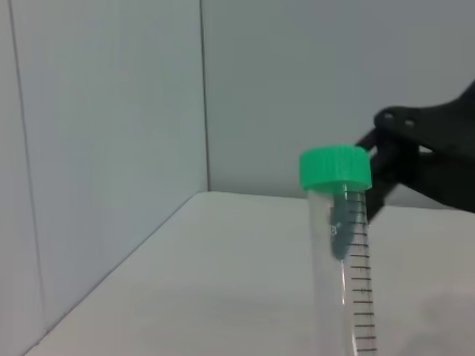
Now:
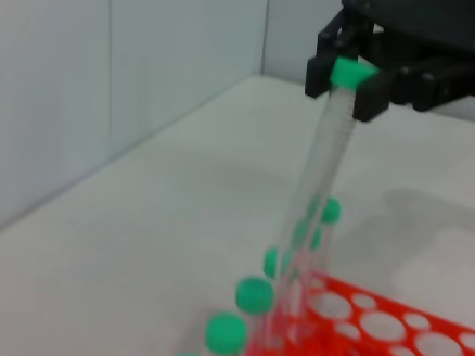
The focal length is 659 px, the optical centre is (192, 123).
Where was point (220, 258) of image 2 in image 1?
out of view
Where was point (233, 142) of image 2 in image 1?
[200, 278]
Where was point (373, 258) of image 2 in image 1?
out of view
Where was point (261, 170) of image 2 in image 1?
[244, 310]
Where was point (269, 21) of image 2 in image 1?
[211, 127]
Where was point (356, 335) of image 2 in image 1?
out of view
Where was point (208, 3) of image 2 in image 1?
[144, 115]
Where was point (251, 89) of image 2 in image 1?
[204, 207]
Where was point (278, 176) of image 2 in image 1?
[266, 314]
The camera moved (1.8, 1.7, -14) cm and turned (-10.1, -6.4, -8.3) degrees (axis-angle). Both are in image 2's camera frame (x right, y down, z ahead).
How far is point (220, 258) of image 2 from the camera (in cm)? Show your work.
In image 1: out of view, so can't triangulate
Depth ~ 58.4 cm
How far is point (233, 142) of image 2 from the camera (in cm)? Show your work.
In image 1: (200, 278)
Lens distortion: small
Without the rotation = (200, 278) rotated by (10.1, 6.4, 8.3) degrees = (259, 165)
Disparity in x = 259 - 233 = 26 px
Pixels from centre = 259 - 192 = 67 px
Depth = (focal length * move right - pixels from centre * move ahead) / disparity = (659 * 1.8 - 67 * (-14)) / 26 = (1186.2 - (-938)) / 26 = 2124.2 / 26 = 81.7 cm
